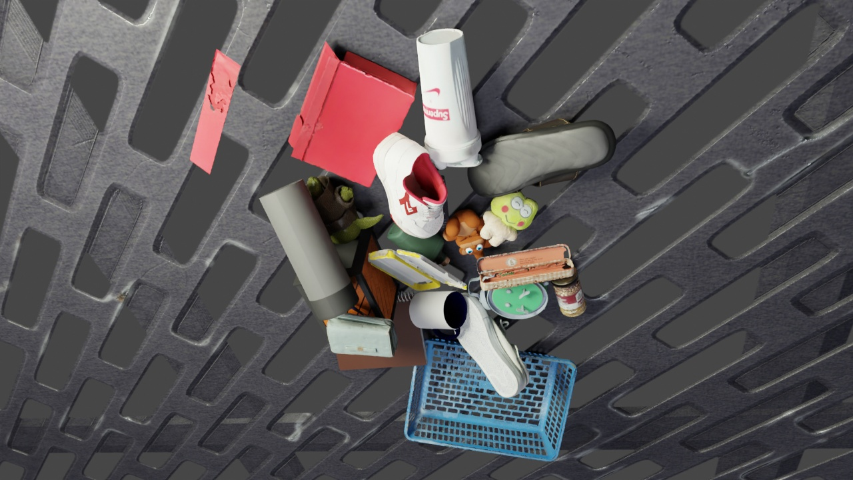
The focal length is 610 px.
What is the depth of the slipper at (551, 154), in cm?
104.3
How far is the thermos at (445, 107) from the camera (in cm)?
98.7
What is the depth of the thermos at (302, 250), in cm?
108.5
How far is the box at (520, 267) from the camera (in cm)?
119.4
